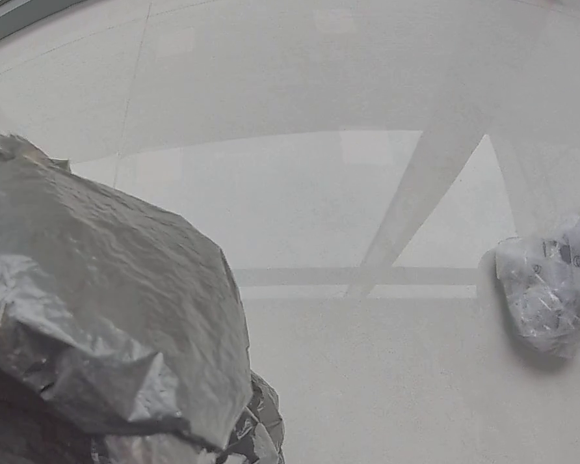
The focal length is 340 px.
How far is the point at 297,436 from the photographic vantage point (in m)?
0.233

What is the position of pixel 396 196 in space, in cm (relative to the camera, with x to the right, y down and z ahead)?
(9.6, -3.3, 31.4)

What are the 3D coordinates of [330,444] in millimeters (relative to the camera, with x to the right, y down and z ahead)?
(40, 158, 231)

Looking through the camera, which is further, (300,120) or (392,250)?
(300,120)

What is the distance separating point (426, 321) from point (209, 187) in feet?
0.741

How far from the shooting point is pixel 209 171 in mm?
328

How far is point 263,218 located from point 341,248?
72 millimetres

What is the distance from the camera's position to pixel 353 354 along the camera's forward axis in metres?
0.261

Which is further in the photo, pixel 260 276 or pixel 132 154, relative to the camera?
pixel 132 154

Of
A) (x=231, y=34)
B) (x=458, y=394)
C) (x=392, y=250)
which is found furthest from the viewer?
(x=231, y=34)

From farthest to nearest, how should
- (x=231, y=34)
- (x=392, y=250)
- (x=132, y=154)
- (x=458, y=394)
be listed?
(x=231, y=34)
(x=132, y=154)
(x=392, y=250)
(x=458, y=394)

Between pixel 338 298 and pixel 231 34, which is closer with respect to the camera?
pixel 338 298

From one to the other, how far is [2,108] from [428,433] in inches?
27.69

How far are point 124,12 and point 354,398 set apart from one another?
2.040ft

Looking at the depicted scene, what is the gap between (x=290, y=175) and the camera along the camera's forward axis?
0.323 meters

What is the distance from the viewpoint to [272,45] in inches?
15.70

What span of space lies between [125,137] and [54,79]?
0.222m

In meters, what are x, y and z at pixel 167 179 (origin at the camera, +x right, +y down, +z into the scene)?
(-0.120, -0.057, 0.327)

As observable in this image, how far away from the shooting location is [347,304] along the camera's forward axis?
0.278 m

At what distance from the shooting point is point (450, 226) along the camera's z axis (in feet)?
0.991

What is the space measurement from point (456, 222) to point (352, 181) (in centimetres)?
10.0

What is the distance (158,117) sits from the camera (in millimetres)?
363

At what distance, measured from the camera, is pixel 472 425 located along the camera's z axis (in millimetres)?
234
